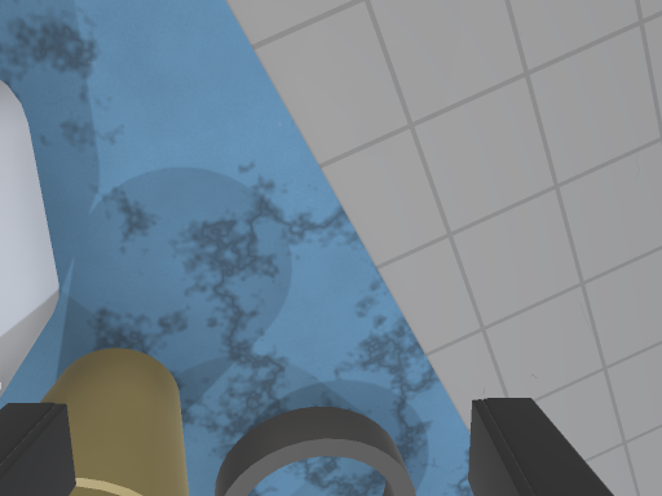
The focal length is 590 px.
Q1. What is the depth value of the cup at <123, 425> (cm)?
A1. ~19.4 cm.

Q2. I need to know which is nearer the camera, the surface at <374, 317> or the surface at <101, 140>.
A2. The surface at <101, 140>.

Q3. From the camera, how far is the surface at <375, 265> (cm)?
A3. ~25.8 cm.

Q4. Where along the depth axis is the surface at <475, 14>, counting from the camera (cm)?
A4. ~23.0 cm.

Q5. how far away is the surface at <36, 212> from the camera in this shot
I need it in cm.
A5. ~21.7 cm.

